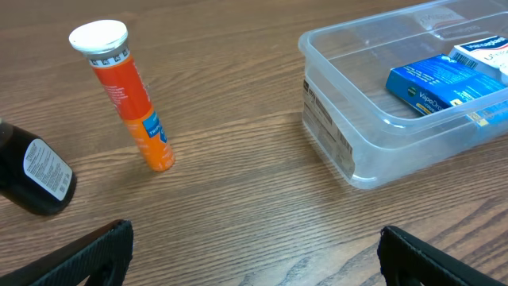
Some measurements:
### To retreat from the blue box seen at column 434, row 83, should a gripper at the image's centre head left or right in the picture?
left

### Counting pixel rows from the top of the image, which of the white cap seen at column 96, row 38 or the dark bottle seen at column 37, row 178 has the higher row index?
the dark bottle

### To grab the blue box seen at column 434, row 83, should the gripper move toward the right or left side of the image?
right

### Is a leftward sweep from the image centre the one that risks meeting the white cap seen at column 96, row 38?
yes

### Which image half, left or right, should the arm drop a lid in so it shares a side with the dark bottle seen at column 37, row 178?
left

